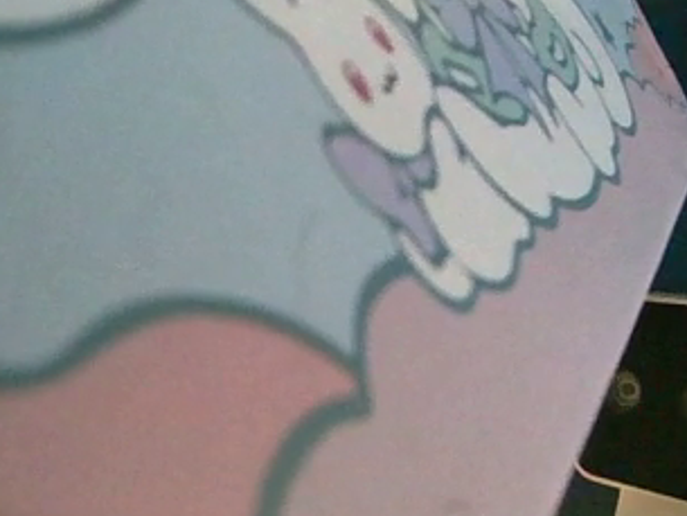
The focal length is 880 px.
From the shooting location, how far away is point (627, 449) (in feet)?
0.625

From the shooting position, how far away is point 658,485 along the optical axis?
185 millimetres

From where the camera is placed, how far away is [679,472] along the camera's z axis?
18.2 centimetres

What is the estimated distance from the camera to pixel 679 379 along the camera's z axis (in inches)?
7.22

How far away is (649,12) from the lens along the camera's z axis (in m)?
0.583
